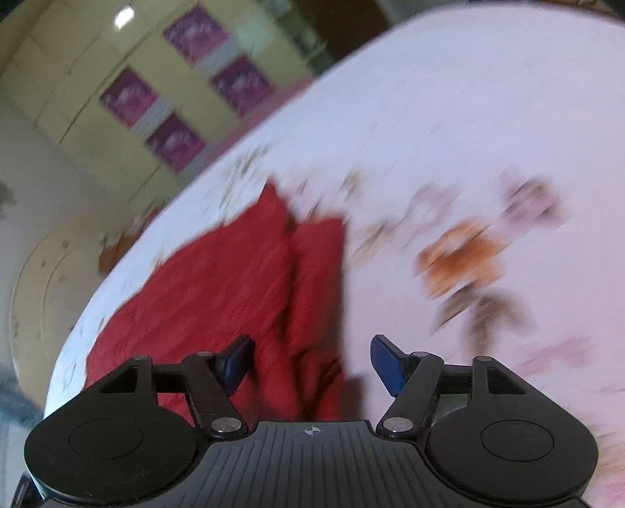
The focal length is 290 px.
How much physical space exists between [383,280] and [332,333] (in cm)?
5.2

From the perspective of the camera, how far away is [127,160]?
6.701ft

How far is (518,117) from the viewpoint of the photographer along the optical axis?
214 mm

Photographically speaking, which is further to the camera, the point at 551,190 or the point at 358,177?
the point at 358,177

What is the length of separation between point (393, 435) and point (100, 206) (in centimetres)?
268.9

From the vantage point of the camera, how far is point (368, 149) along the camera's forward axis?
1.051ft

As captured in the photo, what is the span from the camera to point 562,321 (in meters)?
0.12

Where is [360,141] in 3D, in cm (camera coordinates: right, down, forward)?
(5.6, -16.7, 34.3)

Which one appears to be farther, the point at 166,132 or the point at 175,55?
the point at 166,132

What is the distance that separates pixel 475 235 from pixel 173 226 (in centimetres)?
59.7

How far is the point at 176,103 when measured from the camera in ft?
6.28

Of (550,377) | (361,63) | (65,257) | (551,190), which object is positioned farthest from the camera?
(65,257)

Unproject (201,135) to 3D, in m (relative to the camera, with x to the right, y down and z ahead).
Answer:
(-0.978, -1.174, 2.176)

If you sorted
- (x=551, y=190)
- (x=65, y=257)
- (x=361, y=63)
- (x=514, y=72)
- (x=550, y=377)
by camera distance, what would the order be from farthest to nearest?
(x=65, y=257)
(x=361, y=63)
(x=514, y=72)
(x=551, y=190)
(x=550, y=377)

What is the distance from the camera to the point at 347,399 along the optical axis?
0.14m

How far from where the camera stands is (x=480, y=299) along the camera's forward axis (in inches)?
6.15

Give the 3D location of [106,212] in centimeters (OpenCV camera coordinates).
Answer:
(-176.0, -50.8, 196.6)

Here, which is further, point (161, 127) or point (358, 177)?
point (161, 127)

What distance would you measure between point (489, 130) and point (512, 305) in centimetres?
18.9

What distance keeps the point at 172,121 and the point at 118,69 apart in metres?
0.72

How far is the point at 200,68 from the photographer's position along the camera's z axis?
5.891 feet

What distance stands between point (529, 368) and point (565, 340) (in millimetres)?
27

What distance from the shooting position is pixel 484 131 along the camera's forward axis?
0.754 feet
